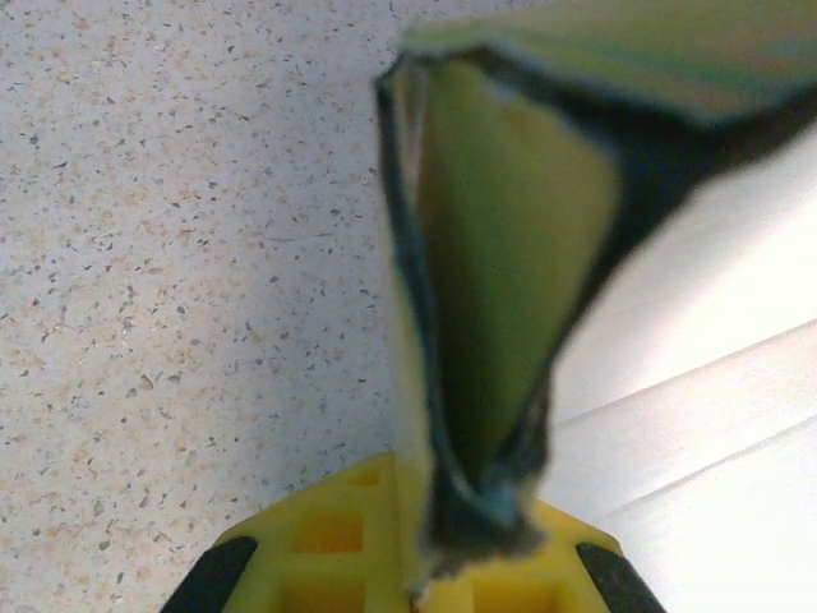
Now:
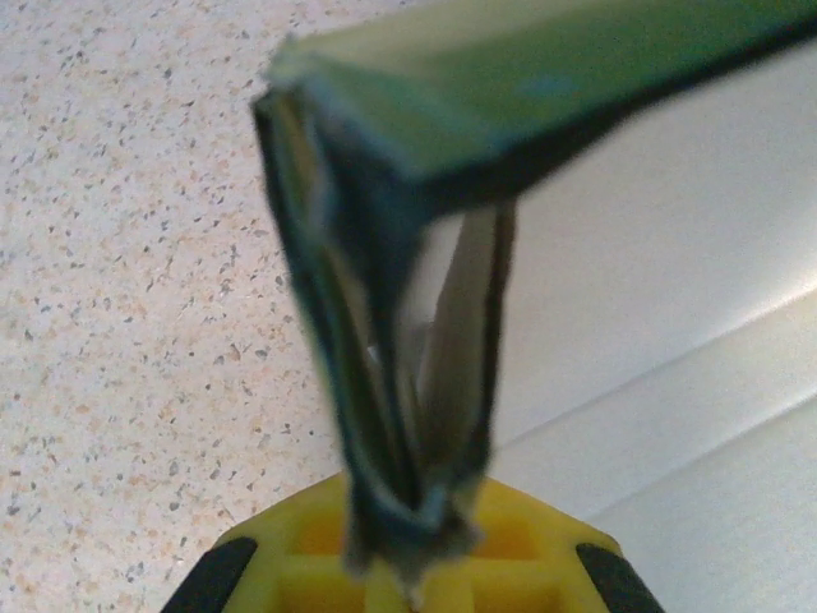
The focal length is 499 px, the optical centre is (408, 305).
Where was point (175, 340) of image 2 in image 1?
[81, 383]
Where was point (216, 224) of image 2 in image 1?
[108, 268]
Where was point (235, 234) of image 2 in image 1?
[129, 275]
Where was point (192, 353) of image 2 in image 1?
[101, 392]
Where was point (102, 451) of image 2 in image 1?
[12, 511]
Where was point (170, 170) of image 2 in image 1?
[51, 226]
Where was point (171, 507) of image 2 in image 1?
[101, 547]
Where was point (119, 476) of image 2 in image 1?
[35, 532]
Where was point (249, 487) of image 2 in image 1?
[182, 505]
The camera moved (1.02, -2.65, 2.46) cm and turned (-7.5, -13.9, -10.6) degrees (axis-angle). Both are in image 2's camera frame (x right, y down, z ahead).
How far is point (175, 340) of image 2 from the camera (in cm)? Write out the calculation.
In image 1: (81, 383)
Lens distortion: small
Corrected for the turn = (81, 383) rotated by (7.5, 13.9, 10.6) degrees = (232, 268)
Shift in y = 268 - 340 = -72 px
Pixels from centre = 268 - 305 = -37 px
Depth = (focal length · move down - pixels from centre · move ahead) / shift = (499 · (-2.65) - (-37) · 2.46) / (-72) = (-1322.35 - (-91.02)) / (-72) = -1231.33 / (-72) = 17.1 cm
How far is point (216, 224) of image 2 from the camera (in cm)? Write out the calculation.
In image 1: (108, 268)
Lens distortion: small
Corrected for the turn = (108, 268) rotated by (7.5, 13.9, 10.6) degrees = (265, 169)
Shift in y = 169 - 224 = -55 px
Pixels from centre = 169 - 305 = -136 px
Depth = (focal length · move down - pixels from centre · move ahead) / shift = (499 · (-2.65) - (-136) · 2.46) / (-55) = (-1322.35 - (-334.56)) / (-55) = -987.79 / (-55) = 18.0 cm
